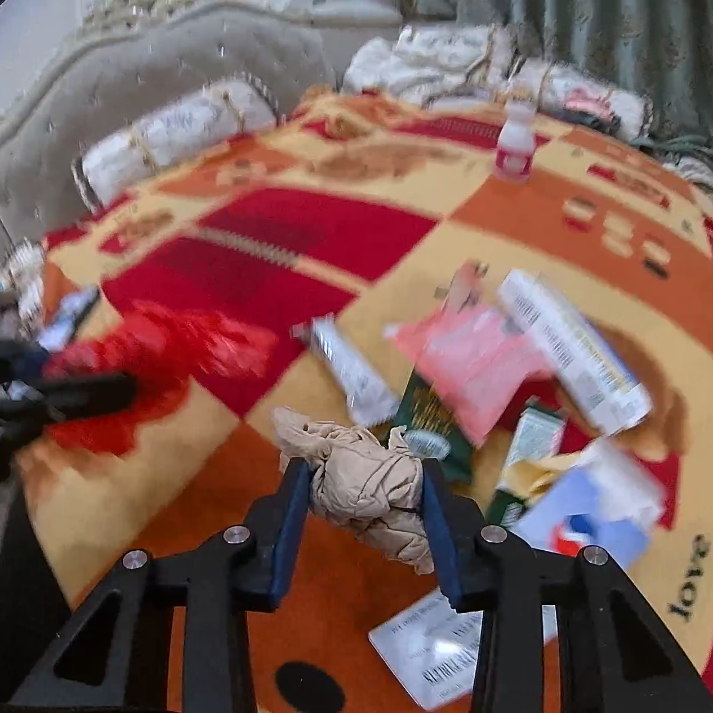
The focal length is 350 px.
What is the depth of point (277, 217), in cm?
33.3
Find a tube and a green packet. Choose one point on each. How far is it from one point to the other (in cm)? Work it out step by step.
Tube: at (355, 374), depth ≈ 19.2 cm
Green packet: at (428, 424), depth ≈ 17.3 cm
Gap in the image plane ≈ 4.5 cm
Depth gap = 19.2 - 17.3 = 1.9 cm
Distance = √(gap in the image plane² + depth gap²) = √(4.5² + 1.9²) = 4.9 cm
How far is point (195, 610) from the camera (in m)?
0.049
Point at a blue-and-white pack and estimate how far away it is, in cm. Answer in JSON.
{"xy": [597, 515], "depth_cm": 9.7}
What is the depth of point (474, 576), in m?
0.064
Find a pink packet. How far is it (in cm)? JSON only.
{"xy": [466, 364], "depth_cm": 16.6}
